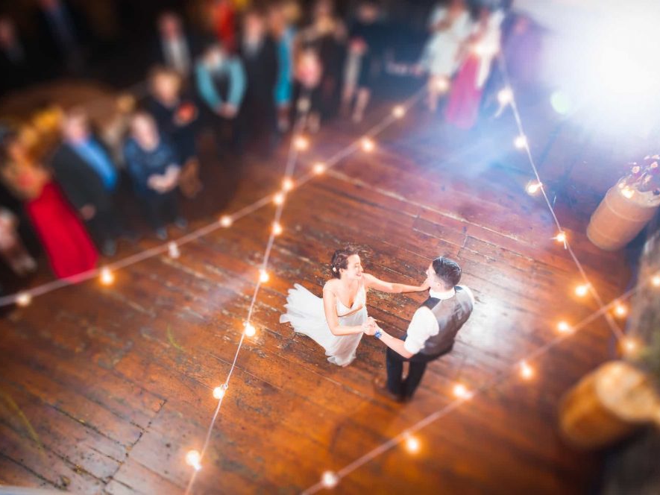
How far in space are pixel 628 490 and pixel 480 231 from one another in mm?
1481

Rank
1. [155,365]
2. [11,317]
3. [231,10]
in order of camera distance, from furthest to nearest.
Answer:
[231,10] → [11,317] → [155,365]

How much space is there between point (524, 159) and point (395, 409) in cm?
181

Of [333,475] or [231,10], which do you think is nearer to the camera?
[333,475]

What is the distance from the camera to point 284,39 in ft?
13.9

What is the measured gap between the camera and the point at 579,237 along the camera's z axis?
2.37 metres

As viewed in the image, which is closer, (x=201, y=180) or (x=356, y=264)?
(x=356, y=264)

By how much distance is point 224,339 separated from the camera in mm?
2570

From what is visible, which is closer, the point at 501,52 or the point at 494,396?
the point at 494,396

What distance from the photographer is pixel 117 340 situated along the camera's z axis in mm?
2958

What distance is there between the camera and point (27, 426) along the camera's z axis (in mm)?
2662

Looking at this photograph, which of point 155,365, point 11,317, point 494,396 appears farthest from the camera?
point 11,317

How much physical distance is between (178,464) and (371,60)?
4.40m

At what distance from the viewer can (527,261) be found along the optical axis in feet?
7.69

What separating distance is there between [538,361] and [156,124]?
3.75m

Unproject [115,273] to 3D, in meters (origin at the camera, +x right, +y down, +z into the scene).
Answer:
(-1.93, 0.23, 3.51)

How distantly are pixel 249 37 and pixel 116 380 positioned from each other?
140 inches

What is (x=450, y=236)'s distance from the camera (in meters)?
2.43

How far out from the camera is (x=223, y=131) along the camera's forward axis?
454 centimetres

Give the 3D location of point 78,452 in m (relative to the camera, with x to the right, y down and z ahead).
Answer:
(-1.62, 1.32, 2.51)

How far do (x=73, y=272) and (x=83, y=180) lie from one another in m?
0.84

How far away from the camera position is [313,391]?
242 cm

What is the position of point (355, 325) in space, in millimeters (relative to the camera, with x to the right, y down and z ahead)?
(149, 457, 2298)
